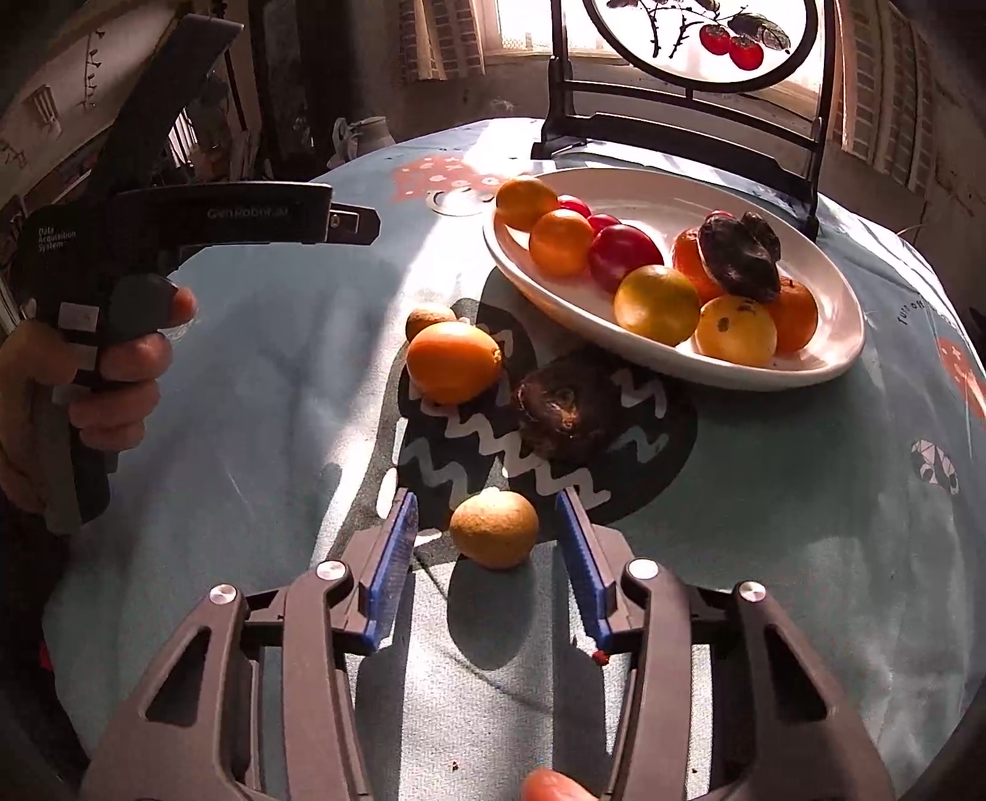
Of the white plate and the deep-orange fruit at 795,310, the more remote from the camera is the white plate.
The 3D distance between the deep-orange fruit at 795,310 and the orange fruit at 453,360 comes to 16.9 centimetres.
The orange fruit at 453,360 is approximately 3.7 centimetres in width.
